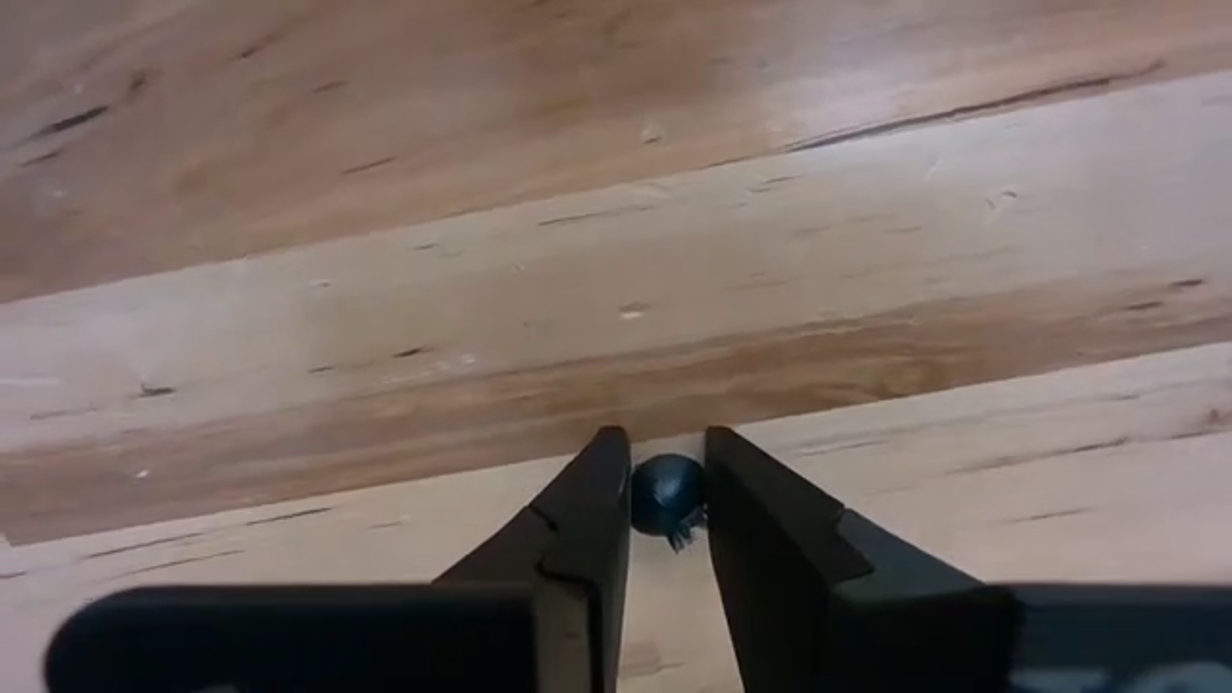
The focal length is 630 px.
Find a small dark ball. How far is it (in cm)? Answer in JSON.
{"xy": [668, 497], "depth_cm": 10.6}
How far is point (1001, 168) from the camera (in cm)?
9.2
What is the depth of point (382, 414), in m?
0.106
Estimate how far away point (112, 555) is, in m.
0.116
